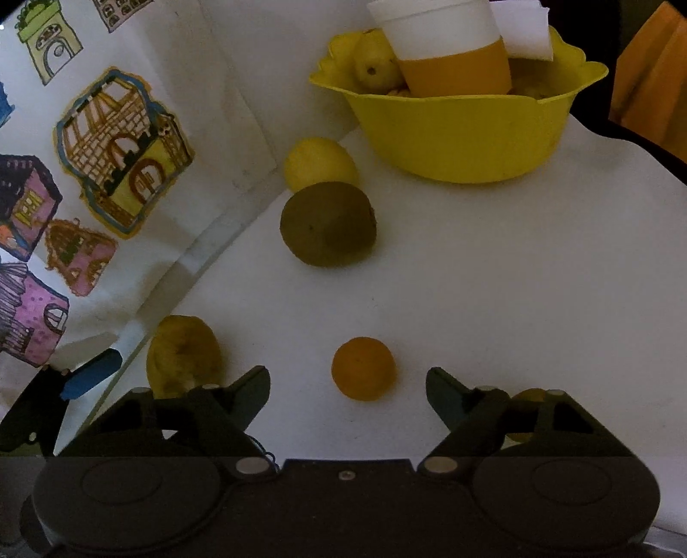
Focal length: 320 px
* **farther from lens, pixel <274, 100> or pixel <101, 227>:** pixel <274, 100>
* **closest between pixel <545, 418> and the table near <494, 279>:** pixel <545, 418>
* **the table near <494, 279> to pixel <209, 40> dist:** 25.1 centimetres
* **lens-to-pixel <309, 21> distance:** 19.5 centimetres
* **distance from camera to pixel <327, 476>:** 5.1 centimetres
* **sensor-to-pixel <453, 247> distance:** 20.2 centimetres
